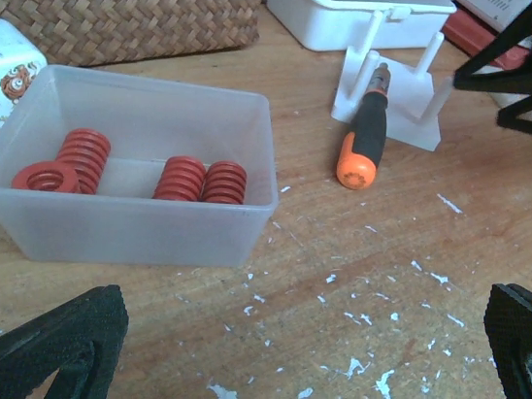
Question: Quick check: fingertips to the screwdriver, along the approach axis, how far?
A: 51.0 centimetres
B: 11.0 centimetres
C: 5.1 centimetres
D: 23.7 centimetres
Answer: D

Question: Range to the white post stand at (415, 105)?
A: 79.2 centimetres
B: 142.1 centimetres
C: 44.2 centimetres
D: 24.6 centimetres
Answer: C

Question: For the screwdriver, what's the left/right correction for the gripper?
A: left 5.0 centimetres
B: right 5.0 centimetres
Answer: B

Question: Give me the side offset to the white post stand at (415, 105), measured from the fingertips.
A: right 12.7 centimetres
B: left 12.7 centimetres
Answer: A

